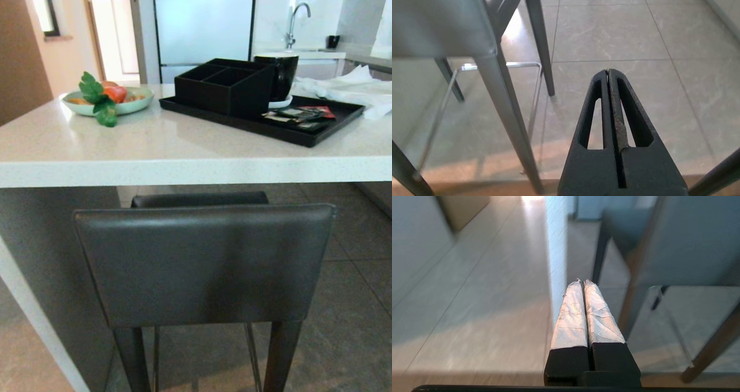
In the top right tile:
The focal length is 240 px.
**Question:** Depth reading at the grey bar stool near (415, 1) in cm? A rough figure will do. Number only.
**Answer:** 33

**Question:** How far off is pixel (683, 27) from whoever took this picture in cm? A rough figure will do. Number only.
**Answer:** 134

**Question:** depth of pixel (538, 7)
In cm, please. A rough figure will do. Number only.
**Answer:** 74

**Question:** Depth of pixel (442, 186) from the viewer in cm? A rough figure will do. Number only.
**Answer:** 83

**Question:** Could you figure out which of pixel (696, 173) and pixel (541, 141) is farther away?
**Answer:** pixel (541, 141)

